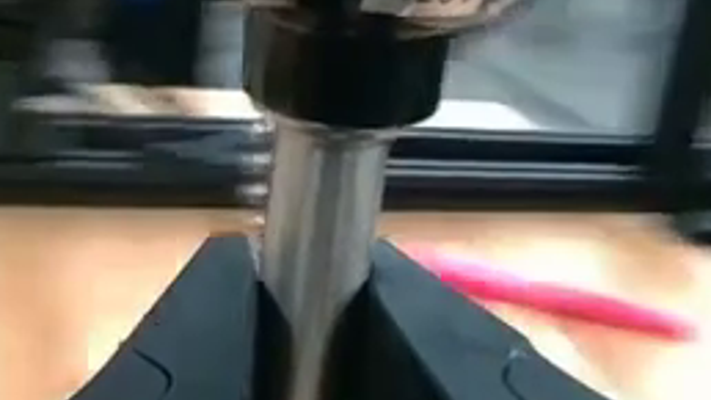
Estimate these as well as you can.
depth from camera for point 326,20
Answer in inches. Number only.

3.1

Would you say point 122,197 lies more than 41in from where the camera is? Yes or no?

No

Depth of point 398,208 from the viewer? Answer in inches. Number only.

19.6

